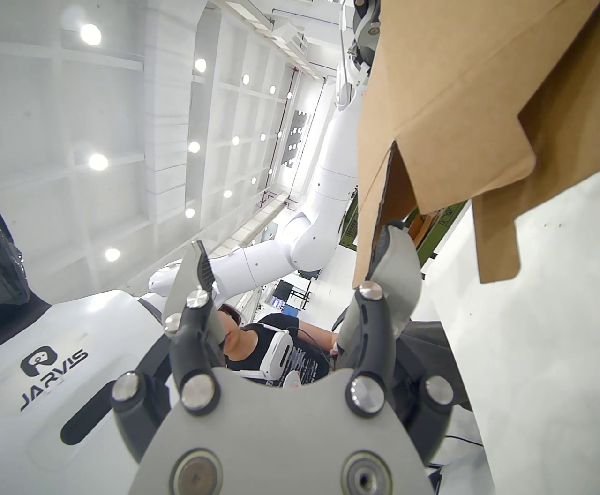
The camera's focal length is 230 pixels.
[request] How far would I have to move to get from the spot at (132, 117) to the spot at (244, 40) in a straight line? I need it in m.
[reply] 2.48m or so.
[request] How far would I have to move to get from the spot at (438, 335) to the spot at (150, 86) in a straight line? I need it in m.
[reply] 4.55m or so.
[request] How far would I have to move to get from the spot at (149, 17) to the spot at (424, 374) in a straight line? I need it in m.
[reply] 4.69m or so.
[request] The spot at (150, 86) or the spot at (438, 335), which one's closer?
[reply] That's the spot at (438, 335).
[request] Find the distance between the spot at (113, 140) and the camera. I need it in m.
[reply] Around 3.22m.
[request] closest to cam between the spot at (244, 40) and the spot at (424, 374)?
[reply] The spot at (424, 374), it seems.
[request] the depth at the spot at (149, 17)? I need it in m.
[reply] Looks like 2.86m.
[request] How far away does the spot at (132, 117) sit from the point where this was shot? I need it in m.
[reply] The spot at (132, 117) sits about 3.33m away.
